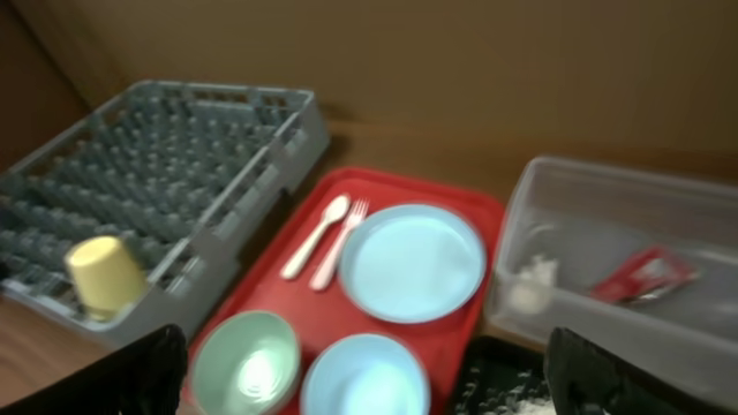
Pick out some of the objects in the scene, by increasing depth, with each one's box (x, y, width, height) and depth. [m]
1. black container: [446, 337, 104, 78], 0.387 m
2. light blue bowl: [301, 334, 129, 81], 0.404 m
3. red snack packet: [590, 247, 106, 56], 0.422 m
4. yellow cup: [65, 236, 83, 84], 0.439 m
5. green bowl: [191, 311, 109, 104], 0.441 m
6. red tray: [190, 168, 314, 246], 0.468 m
7. clear plastic bin: [485, 157, 253, 251], 0.475 m
8. light blue plate: [339, 204, 146, 120], 0.501 m
9. white plastic fork: [309, 199, 60, 91], 0.507 m
10. white plastic spoon: [280, 194, 71, 85], 0.587 m
11. gray dish rack: [0, 81, 329, 266], 0.671 m

